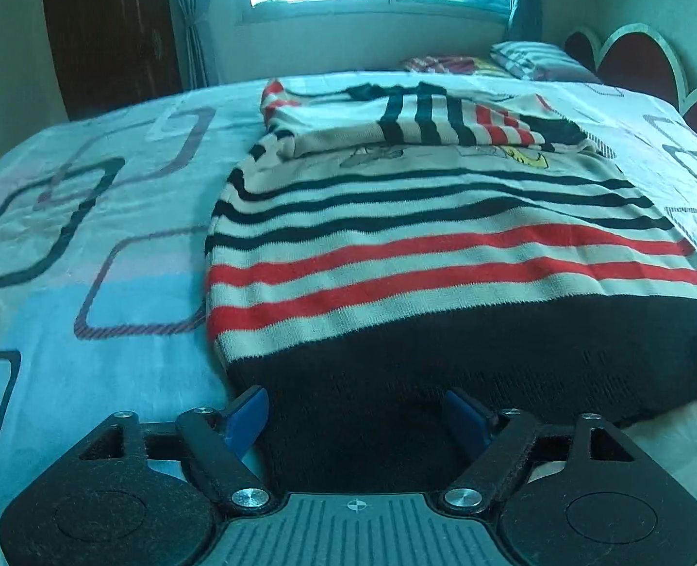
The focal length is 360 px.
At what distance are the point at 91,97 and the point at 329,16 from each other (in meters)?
1.452

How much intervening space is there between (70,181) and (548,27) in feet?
8.440

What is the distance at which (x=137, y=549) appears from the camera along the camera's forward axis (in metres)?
0.039

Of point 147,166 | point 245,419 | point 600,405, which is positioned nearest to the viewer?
point 245,419

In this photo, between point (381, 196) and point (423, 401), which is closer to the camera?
point (423, 401)

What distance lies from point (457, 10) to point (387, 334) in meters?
2.319

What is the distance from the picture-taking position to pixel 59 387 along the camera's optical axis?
16.5 centimetres

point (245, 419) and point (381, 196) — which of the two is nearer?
point (245, 419)

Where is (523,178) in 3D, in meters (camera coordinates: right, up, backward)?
(0.172, 0.106, -0.318)

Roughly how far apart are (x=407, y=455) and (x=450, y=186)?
0.226m

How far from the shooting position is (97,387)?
0.169 m

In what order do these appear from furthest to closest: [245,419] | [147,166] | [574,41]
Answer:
[574,41], [147,166], [245,419]

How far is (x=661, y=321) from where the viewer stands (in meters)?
0.182

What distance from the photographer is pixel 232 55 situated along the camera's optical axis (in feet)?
5.369

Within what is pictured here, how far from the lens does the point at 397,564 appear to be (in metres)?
0.043

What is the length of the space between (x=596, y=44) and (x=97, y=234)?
248.9 centimetres

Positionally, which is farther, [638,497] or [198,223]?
[198,223]

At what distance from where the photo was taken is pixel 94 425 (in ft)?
0.495

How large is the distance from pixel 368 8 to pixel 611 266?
2080mm

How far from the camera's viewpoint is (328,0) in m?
1.551

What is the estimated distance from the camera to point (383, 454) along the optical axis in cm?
14.1

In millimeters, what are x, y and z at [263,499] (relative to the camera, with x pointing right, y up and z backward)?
(-17, -41, -59)

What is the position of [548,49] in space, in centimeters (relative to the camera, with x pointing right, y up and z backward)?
(109.8, 133.9, -148.0)
